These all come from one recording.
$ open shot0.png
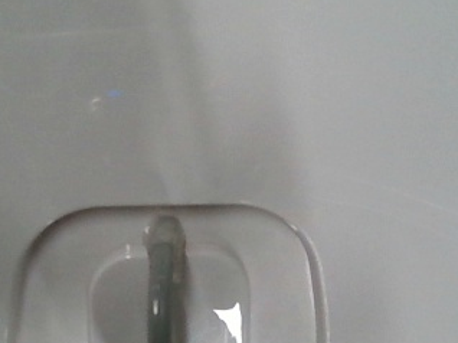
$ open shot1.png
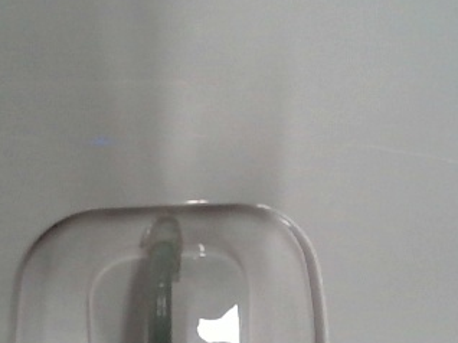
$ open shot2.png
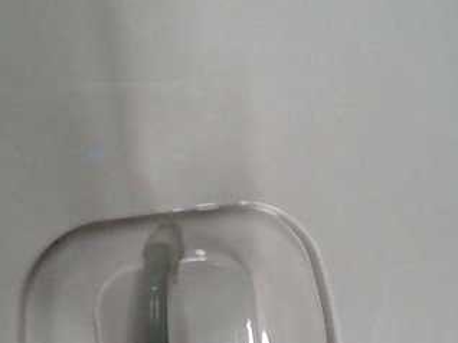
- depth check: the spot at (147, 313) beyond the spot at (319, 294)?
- no
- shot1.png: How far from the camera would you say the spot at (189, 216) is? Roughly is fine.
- about 163 millimeters
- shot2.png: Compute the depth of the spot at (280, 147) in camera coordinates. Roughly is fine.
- about 163 millimeters
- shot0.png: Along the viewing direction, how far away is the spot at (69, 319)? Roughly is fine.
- about 161 millimeters
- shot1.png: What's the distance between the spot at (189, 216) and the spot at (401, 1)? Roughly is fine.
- about 85 millimeters
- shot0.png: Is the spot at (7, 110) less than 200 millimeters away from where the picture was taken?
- yes
